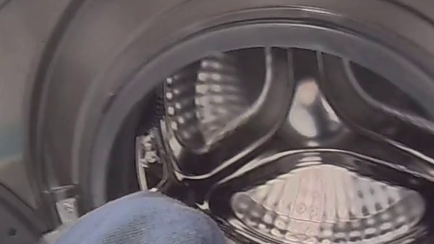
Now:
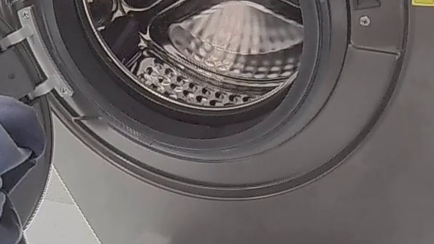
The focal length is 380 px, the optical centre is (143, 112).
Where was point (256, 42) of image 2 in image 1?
[346, 209]
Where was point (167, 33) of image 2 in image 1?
[230, 204]
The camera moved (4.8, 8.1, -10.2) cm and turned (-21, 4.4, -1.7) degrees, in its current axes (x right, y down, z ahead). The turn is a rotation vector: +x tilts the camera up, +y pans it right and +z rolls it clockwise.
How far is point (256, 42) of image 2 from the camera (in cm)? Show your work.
Match in image 1: (346, 209)
Lens distortion: too large to triangulate
Depth ≈ 64.3 cm
